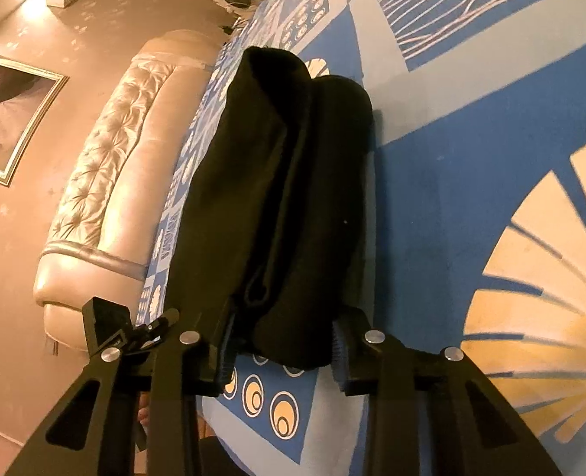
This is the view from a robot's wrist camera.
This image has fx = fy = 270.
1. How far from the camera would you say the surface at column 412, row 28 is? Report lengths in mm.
141
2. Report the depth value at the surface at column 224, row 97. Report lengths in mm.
751
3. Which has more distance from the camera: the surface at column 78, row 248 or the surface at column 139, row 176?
surface at column 139, row 176
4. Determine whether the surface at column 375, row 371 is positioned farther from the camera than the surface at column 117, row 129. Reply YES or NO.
NO
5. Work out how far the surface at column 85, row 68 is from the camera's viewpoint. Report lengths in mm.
1186
